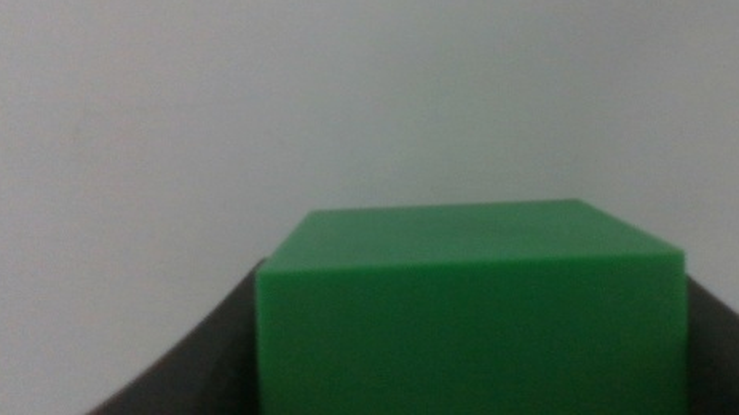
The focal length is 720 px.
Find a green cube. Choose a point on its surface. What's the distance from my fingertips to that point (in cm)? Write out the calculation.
Where the fingertips would meet: at (465, 316), depth: about 11.9 cm
Green cube: at (482, 308), depth: about 9.7 cm
Forward = object depth - fingertip depth = 9.7 - 11.9 = -2.2 cm
Right of the fingertips: about 0.2 cm
Down from the fingertips: about -0.7 cm
Total distance = sqrt(forward^2 + right^2 + down^2) = sqrt((-2.2)^2 + 0.2^2 + (-0.7)^2) = 2.3 cm
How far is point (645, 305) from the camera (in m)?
0.10
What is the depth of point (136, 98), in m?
0.17
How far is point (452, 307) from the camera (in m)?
0.10
